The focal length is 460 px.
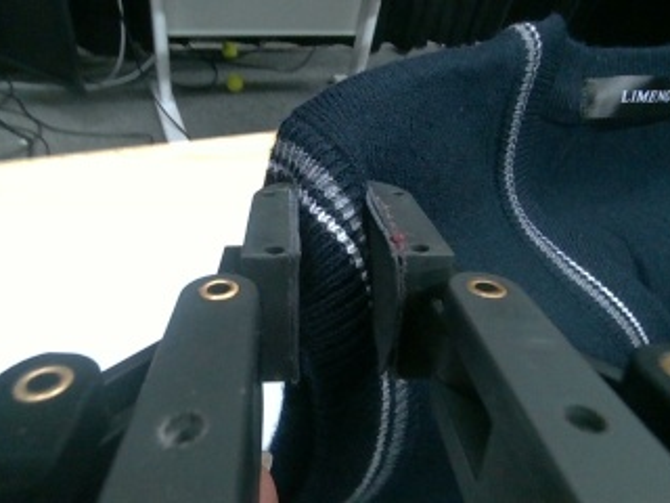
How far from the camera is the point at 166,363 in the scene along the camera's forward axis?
0.06 metres

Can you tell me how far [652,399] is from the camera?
0.06m

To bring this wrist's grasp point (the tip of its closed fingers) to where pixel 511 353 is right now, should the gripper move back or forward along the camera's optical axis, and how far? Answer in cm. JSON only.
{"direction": "back", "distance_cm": 4.3}

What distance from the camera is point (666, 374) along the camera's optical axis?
6.5cm

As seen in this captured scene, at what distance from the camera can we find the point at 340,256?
0.11 meters

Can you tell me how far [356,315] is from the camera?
105 millimetres

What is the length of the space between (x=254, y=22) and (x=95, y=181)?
1384mm

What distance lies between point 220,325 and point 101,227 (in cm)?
25.9

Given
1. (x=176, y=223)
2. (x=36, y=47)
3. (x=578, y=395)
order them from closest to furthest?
(x=578, y=395), (x=176, y=223), (x=36, y=47)

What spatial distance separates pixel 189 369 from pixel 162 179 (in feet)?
1.06

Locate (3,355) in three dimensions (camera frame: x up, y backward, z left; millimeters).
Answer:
(-53, -217, 168)

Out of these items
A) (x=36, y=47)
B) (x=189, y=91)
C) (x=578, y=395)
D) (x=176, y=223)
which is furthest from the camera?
(x=189, y=91)

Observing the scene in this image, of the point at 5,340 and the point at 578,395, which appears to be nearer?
the point at 578,395

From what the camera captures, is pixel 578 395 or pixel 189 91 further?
pixel 189 91

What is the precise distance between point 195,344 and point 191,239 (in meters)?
0.24

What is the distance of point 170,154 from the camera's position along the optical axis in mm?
378

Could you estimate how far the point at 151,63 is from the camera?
159.4 cm

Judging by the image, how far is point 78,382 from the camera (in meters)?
0.06

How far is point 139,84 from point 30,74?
1.095 ft

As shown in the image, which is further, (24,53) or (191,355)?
(24,53)

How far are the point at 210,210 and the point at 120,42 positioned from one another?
147.4cm

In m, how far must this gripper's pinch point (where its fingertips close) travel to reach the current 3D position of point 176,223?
0.22

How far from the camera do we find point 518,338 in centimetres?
6.7

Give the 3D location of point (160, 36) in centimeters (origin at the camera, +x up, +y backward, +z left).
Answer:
(66.7, -137.2, 54.4)

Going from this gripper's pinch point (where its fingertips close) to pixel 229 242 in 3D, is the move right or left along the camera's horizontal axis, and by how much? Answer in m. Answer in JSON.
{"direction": "left", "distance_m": 0.068}

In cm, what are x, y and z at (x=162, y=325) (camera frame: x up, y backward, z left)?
(-4.2, -24.8, 9.7)

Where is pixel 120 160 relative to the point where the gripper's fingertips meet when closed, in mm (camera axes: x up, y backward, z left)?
(70, -250, 172)
